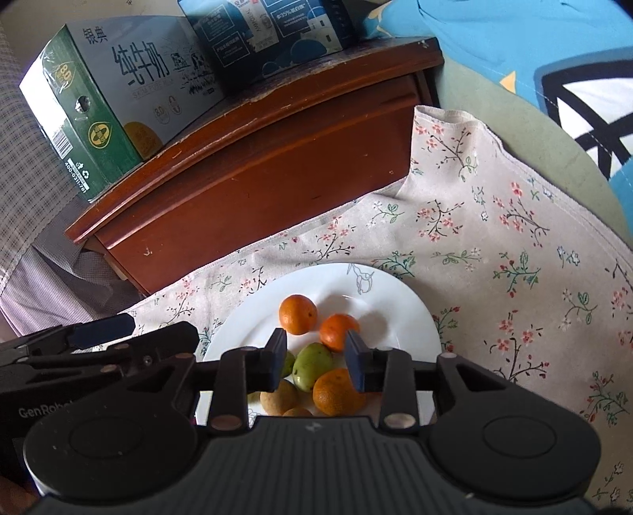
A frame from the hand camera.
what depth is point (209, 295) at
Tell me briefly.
Roughly 0.335 meters from the viewpoint.

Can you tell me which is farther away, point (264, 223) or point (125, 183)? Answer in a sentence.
Point (264, 223) is farther.

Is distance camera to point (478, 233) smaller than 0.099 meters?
no

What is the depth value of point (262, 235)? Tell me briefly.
0.353 meters, roughly.

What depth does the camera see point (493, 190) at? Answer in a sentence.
I'd say 0.203 meters.

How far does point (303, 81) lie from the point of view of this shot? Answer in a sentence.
It's roughly 0.225 meters from the lens.

